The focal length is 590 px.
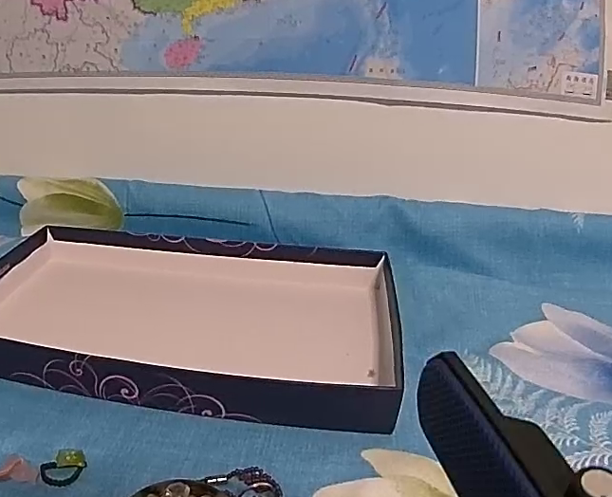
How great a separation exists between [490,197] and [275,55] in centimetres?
24.6

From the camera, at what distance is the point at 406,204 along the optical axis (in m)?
0.546

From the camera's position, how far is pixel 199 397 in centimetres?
30.9

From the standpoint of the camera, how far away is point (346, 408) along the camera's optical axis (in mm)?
306

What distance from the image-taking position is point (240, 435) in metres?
0.303

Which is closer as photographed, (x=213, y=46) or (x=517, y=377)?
(x=517, y=377)

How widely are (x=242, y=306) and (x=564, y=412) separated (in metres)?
0.243

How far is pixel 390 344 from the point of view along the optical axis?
377 mm

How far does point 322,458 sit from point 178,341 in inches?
5.56

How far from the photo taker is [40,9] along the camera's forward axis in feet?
1.676

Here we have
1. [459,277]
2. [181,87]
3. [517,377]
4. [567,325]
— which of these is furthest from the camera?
[181,87]

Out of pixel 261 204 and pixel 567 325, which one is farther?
pixel 261 204

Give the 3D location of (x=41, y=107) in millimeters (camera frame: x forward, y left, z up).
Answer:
(550, 274, 147)

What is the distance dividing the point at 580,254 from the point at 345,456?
0.359 meters

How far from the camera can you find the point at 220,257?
477 millimetres

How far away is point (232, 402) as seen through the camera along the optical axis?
0.309m

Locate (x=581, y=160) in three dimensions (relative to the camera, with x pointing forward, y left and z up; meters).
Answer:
(0.530, -0.278, 0.080)
